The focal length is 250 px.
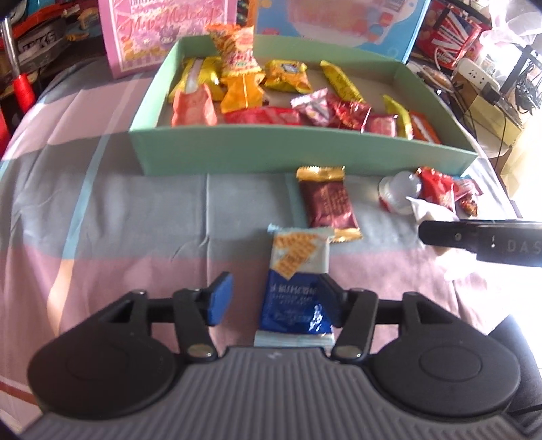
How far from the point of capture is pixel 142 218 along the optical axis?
0.194 m

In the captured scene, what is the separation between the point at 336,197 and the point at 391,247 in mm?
69

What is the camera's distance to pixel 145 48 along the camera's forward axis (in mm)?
293

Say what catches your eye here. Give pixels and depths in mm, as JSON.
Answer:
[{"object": "blue biscuit packet", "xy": [295, 288], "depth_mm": 162}]

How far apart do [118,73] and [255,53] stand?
228 mm

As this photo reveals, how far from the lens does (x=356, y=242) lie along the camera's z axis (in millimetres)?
210

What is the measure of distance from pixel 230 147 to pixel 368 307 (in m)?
0.163

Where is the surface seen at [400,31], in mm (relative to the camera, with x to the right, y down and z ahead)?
(253, -369, 351)

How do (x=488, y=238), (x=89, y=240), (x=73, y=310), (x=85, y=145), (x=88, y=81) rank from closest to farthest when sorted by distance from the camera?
(x=488, y=238) → (x=73, y=310) → (x=89, y=240) → (x=85, y=145) → (x=88, y=81)

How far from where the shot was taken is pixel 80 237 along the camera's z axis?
6.93 inches

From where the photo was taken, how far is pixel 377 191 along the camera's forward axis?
0.243 meters

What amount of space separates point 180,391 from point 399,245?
219mm

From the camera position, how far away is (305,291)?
0.159 meters

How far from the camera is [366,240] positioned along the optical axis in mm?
212

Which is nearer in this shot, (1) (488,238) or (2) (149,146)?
(1) (488,238)

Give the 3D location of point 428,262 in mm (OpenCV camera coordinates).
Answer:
(149, 44, 205)

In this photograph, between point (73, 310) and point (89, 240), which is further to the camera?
point (89, 240)

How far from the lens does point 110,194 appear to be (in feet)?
0.663
